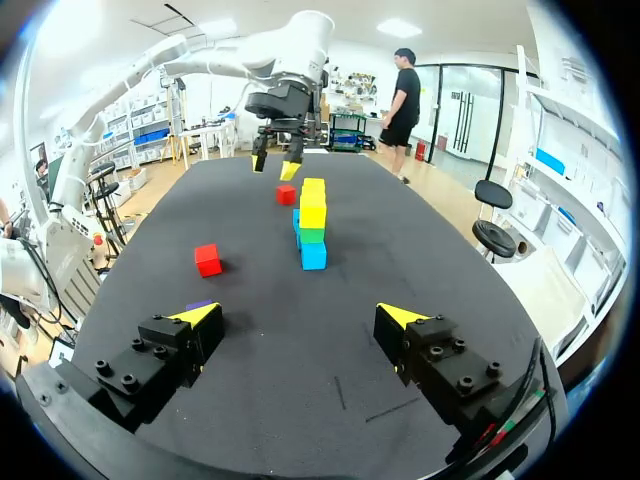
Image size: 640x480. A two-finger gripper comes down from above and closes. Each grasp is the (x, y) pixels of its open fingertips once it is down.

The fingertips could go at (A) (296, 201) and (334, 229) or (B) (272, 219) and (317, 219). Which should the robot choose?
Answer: A

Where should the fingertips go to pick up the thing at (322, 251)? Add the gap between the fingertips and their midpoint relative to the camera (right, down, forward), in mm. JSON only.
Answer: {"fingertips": [[292, 212], [331, 213]], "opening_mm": 53, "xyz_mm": [8, -27, 286]}

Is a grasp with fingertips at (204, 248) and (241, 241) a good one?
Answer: No

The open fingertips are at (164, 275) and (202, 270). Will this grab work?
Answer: No

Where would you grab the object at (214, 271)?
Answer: [[192, 269], [228, 261]]

